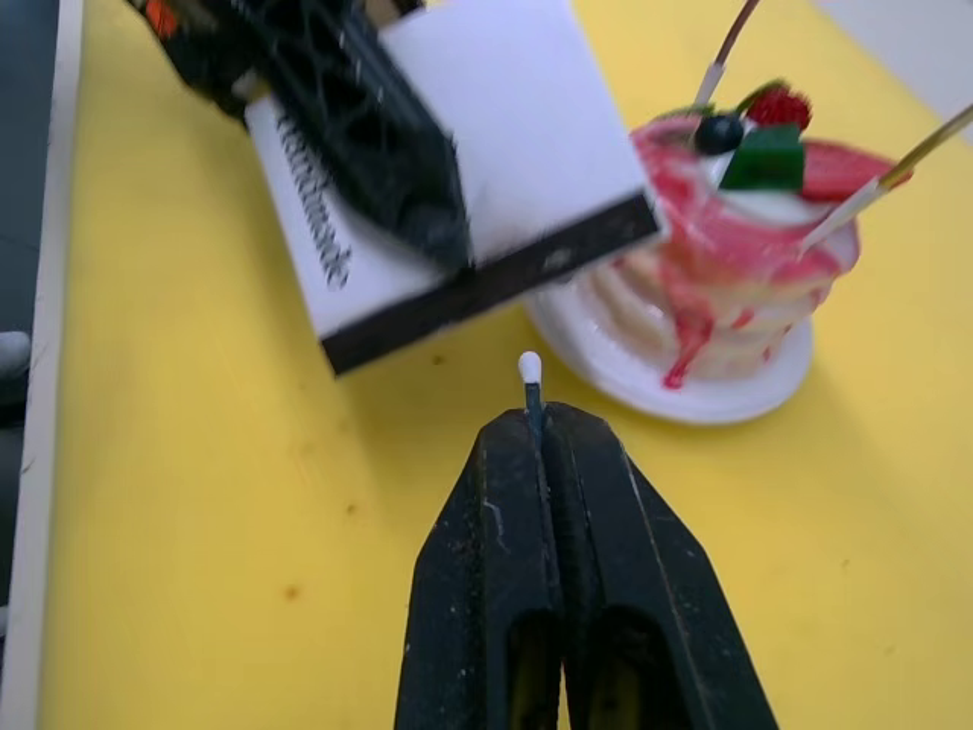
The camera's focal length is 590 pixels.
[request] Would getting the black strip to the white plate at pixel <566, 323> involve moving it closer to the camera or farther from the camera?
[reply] Farther
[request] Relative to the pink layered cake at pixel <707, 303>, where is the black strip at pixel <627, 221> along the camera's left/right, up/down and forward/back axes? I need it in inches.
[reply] 1.5 in to the left; 0.5 in up; 2.2 in back
